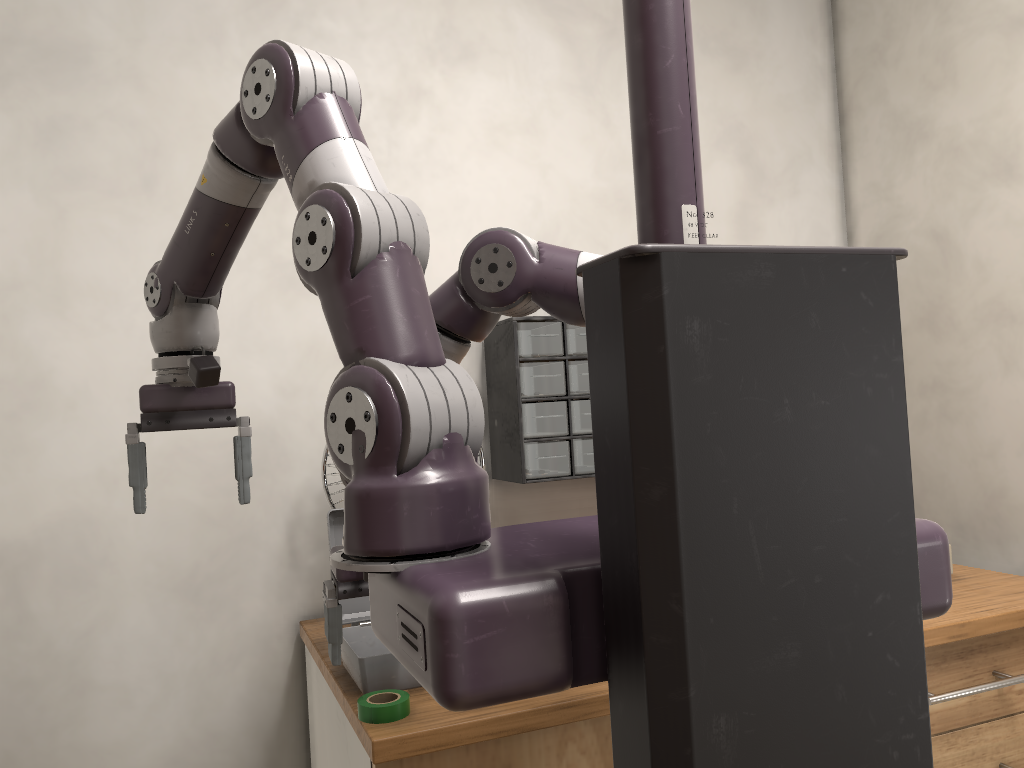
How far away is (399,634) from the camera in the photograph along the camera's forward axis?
1.987 ft

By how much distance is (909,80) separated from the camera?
1822 millimetres

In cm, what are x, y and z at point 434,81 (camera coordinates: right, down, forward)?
(-15.1, -59.0, 165.3)

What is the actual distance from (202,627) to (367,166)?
1034 millimetres

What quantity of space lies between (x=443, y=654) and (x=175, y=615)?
1079mm

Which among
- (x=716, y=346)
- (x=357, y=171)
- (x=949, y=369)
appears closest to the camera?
(x=716, y=346)

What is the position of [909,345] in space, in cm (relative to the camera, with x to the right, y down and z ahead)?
(87.0, -8.4, 185.4)

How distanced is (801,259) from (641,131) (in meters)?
0.174

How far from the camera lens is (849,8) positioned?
6.468 ft

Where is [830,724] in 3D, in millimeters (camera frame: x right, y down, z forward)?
(199, 212, 528)

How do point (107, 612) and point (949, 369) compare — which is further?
point (949, 369)

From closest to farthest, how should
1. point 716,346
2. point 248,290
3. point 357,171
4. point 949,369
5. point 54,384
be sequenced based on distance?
point 716,346 < point 357,171 < point 54,384 < point 248,290 < point 949,369

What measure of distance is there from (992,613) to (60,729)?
1.482 m

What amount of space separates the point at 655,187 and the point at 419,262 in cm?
20.5

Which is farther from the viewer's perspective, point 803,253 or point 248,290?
point 248,290

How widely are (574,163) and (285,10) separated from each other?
62.4 centimetres

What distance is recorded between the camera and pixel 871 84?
6.301 ft

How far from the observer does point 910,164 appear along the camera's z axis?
1830mm

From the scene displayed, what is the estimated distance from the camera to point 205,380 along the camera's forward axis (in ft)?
2.756

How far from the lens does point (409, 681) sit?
3.599 feet

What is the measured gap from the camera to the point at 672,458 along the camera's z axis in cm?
49.7

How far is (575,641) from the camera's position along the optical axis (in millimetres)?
572

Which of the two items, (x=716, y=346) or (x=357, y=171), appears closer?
(x=716, y=346)
